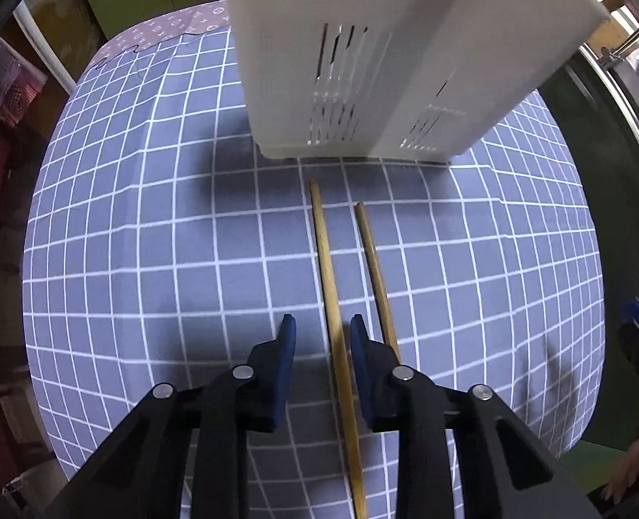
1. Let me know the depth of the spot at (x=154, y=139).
14.7 centimeters.
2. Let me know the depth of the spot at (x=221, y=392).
6.7 centimeters.
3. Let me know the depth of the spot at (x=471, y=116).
10.4 centimeters.
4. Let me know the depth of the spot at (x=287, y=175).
15.1 centimeters.
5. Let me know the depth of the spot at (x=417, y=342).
14.1 centimeters.
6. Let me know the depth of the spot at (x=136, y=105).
15.1 centimeters.
